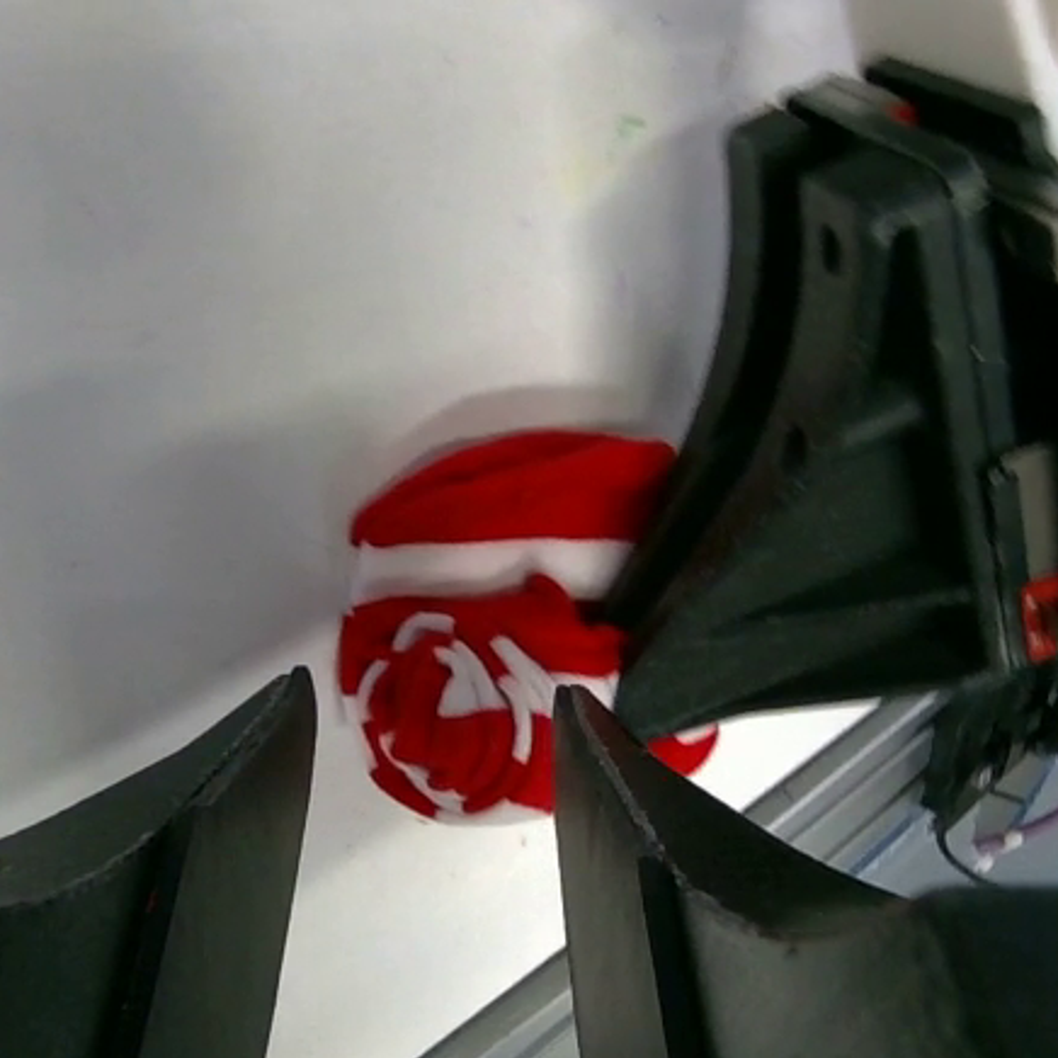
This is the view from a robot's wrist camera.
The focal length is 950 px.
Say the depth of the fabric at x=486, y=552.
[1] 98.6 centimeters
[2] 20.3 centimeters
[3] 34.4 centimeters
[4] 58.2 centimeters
2
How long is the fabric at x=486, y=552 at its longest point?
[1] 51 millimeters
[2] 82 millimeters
2
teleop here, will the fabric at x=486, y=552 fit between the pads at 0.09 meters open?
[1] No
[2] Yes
2
